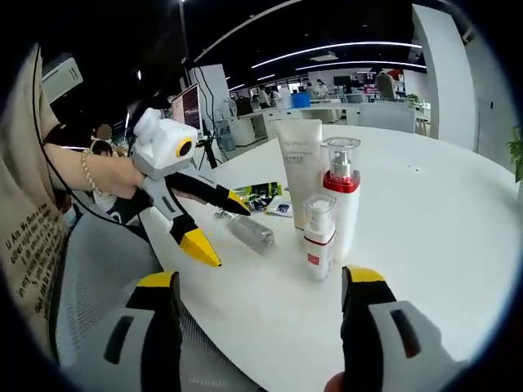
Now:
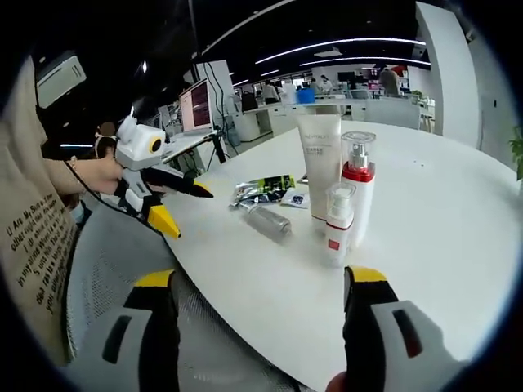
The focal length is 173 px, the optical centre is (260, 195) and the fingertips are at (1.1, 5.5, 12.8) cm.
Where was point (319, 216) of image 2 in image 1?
[301, 227]
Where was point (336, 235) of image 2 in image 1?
[316, 250]
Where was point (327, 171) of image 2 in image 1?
[308, 180]
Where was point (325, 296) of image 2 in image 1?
[310, 310]
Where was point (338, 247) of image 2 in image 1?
[318, 261]
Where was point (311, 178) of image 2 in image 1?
[292, 188]
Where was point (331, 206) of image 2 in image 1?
[309, 220]
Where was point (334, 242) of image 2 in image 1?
[314, 257]
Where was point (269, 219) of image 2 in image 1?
[251, 229]
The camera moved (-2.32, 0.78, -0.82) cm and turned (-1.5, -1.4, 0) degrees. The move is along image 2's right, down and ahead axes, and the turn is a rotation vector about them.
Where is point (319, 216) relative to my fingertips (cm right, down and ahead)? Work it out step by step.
Match in image 1: (301, 227)
Lens distortion: too large to triangulate
Depth by eye ~ 25.5 cm
Right of the camera ~ 9.1 cm
Down from the camera ~ 3.3 cm
From the fingertips = (right, down, depth) - fingertips = (9.1, 3.3, 25.5) - (1.1, 5.5, 12.8) = (8.0, -2.2, 12.7) cm
Would the fingertips close on that exact spot? no
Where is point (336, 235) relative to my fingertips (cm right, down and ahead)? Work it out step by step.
Match in image 1: (316, 250)
Lens distortion: too large to triangulate
Depth by eye ~ 17.7 cm
Right of the camera ~ 8.6 cm
Down from the camera ~ 4.6 cm
From the fingertips = (right, down, depth) - fingertips = (8.6, 4.6, 17.7) - (1.1, 5.5, 12.8) = (7.5, -0.9, 4.9) cm
Would the fingertips close on that exact spot? no
